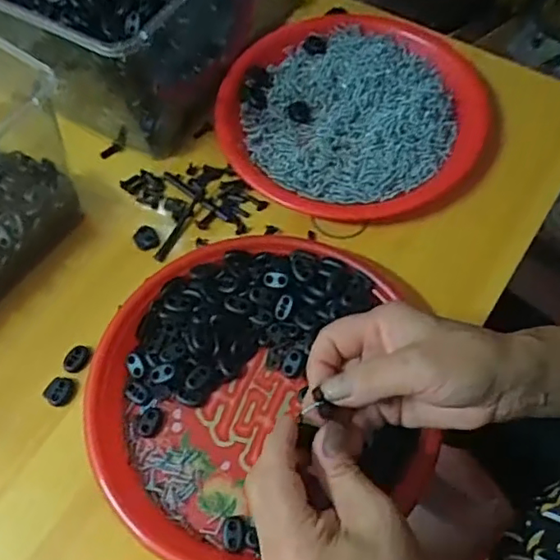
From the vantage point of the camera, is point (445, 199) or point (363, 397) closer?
point (363, 397)

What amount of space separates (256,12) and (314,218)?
0.243 meters

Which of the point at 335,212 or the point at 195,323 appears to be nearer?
the point at 195,323

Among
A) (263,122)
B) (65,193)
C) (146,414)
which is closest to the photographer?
(146,414)

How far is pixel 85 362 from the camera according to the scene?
0.442 metres

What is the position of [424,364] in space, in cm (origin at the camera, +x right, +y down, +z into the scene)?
(7.6, 4.4, 31.2)

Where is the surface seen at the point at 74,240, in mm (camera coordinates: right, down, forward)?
(-176, -33, 499)

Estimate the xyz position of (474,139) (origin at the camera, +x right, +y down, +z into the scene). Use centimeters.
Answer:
(17.1, -12.4, 52.7)

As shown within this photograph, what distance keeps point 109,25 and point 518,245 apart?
1.291ft

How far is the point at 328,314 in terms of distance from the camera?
436 millimetres

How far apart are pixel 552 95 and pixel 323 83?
8.39 inches

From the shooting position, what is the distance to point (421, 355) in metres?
0.314

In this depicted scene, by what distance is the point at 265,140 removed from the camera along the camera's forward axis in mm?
534

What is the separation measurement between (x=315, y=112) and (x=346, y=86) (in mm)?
37

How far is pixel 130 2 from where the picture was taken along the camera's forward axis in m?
0.520

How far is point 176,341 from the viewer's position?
43.1 centimetres

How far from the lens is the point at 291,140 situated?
0.535m

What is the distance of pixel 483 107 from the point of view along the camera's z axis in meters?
0.549

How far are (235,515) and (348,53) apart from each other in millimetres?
428

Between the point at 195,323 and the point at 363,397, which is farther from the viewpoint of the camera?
the point at 195,323

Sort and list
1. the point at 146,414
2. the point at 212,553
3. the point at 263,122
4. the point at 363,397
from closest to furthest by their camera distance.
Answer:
1. the point at 363,397
2. the point at 212,553
3. the point at 146,414
4. the point at 263,122

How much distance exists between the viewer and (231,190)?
0.514 m

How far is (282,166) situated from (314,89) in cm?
9.5
